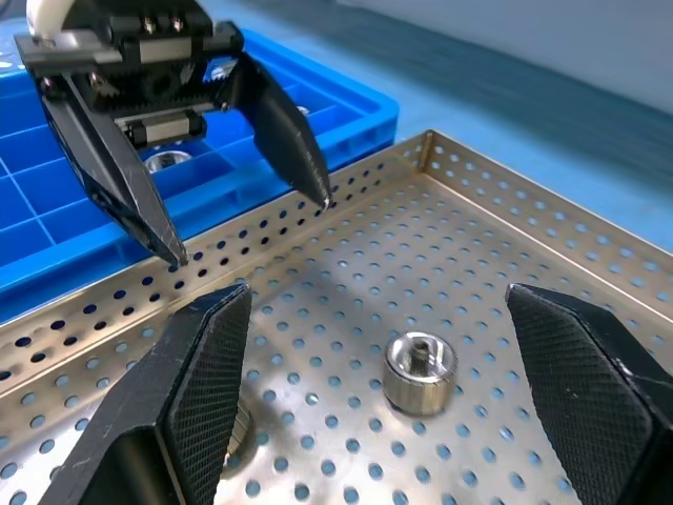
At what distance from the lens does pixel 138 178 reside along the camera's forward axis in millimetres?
128

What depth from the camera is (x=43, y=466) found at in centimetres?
17.6

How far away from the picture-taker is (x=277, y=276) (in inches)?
10.23

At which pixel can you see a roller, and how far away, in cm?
(417, 368), 19.6 cm

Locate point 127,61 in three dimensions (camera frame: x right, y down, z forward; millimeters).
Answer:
(-70, -67, 141)

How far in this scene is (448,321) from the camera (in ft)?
0.81

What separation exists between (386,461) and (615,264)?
0.664 ft

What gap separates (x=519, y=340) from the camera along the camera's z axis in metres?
0.10

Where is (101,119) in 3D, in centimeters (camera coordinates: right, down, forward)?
(-7.3, -4.4, 13.1)

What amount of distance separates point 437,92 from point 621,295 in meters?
0.30

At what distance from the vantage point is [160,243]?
126mm

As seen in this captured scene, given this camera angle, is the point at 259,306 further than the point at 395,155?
No

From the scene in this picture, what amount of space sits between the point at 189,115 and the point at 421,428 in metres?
0.18

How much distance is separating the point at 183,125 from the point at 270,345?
0.392 ft

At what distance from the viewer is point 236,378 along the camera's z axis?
0.09 m

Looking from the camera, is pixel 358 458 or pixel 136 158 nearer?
pixel 136 158

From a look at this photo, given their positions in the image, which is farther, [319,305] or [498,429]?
[319,305]

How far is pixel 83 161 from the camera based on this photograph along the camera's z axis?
12.7 centimetres
